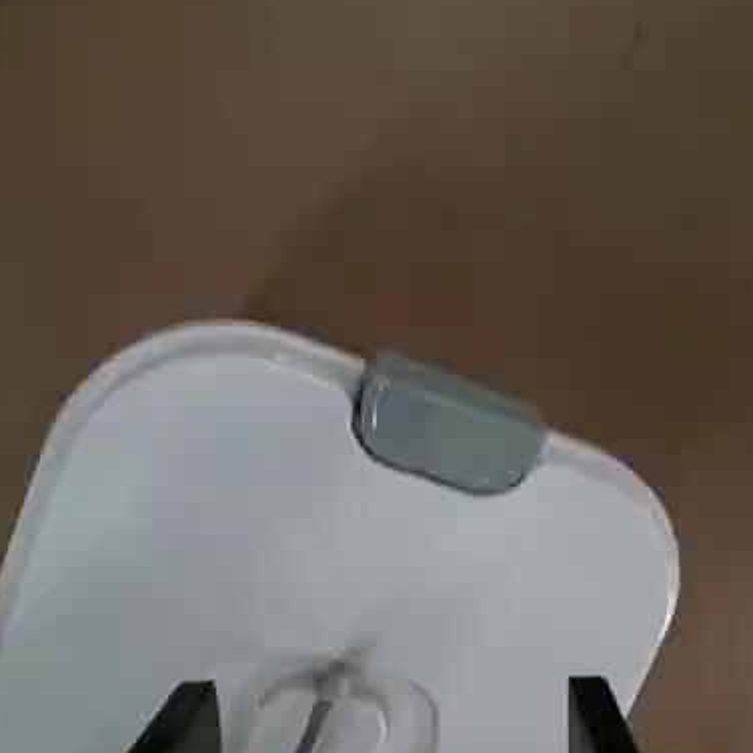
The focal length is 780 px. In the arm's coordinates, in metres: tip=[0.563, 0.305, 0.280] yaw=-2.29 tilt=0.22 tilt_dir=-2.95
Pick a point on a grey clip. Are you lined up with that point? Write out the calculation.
Grey clip: pixel (451, 425)
Going straight down, the gripper lands at: (342, 413)
Gap right in the image: about 0.030 m
Gap up in the image: about 0.028 m
Image right, in the arm's axes = (cos(yaw), sin(yaw)) = (cos(-2.29), sin(-2.29)) = (-0.659, -0.752)
Image up, in the arm's axes = (-sin(yaw), cos(yaw)) = (0.752, -0.659)
Move = gap right * image right + gap up * image up = 0.030 * (-0.659, -0.752) + 0.028 * (0.752, -0.659) = (0.001, -0.041) m
Goal = tip + move = (0.563, 0.305) + (0.001, -0.041) = (0.564, 0.264) m
Length of the move = sqrt(0.001^2 + (-0.041)^2) = 0.041 m
Lined up (within 0.02 m)? 0.041 >= 0.02, so no
